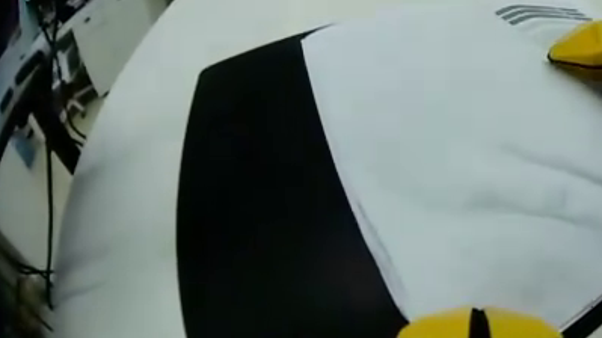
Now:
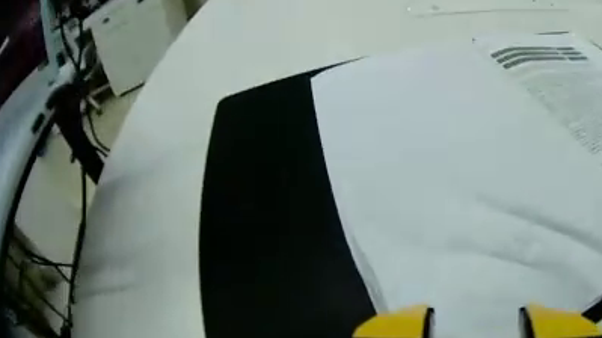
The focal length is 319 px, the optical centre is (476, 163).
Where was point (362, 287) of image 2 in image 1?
[371, 258]
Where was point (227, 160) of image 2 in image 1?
[209, 129]
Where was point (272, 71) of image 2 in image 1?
[257, 39]
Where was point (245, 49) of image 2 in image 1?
[229, 21]
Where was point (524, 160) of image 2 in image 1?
[544, 111]
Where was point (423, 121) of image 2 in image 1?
[428, 74]
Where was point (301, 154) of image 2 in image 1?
[291, 114]
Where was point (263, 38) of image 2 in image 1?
[248, 9]
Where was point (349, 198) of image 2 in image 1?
[349, 156]
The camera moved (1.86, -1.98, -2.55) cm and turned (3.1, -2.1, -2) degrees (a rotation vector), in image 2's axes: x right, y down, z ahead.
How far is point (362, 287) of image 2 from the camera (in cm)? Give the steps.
Match in image 1: (371, 258)
Lens distortion: too large to triangulate
Estimated depth ~ 15.9 cm
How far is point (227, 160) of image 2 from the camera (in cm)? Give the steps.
Match in image 1: (209, 129)
Lens distortion: too large to triangulate
Estimated depth ~ 20.4 cm
